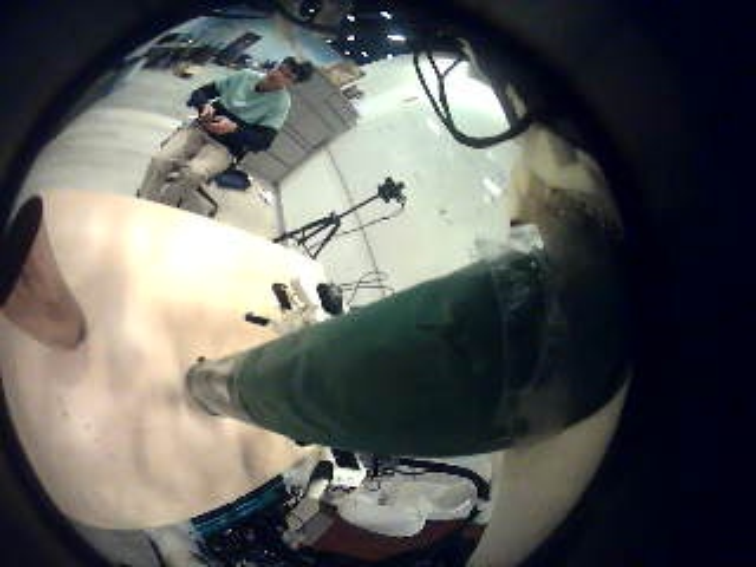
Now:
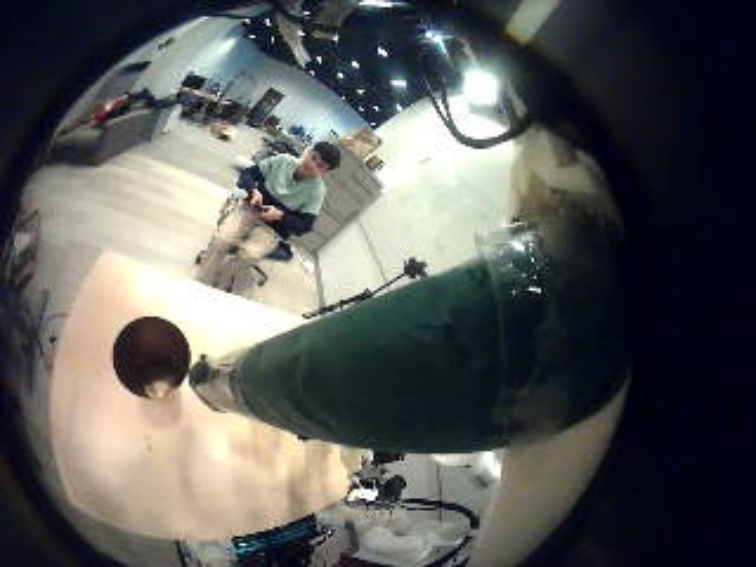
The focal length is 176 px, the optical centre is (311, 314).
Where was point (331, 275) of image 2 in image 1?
[293, 202]
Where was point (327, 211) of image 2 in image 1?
[292, 136]
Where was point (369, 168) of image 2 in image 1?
[346, 96]
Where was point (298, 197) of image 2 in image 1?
[258, 109]
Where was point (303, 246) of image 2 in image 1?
[263, 176]
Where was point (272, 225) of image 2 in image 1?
[225, 141]
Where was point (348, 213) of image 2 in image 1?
[316, 141]
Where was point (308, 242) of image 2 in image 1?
[268, 170]
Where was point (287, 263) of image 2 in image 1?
[243, 193]
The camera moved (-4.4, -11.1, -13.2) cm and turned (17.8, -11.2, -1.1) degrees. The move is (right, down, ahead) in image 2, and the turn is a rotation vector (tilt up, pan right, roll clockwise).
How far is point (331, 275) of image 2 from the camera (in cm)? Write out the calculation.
In image 1: (293, 202)
Lens distortion: too large to triangulate
Depth by eye ≈ 212.8 cm
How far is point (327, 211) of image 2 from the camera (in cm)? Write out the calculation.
In image 1: (292, 136)
Lens distortion: too large to triangulate
Depth by eye ≈ 202.0 cm
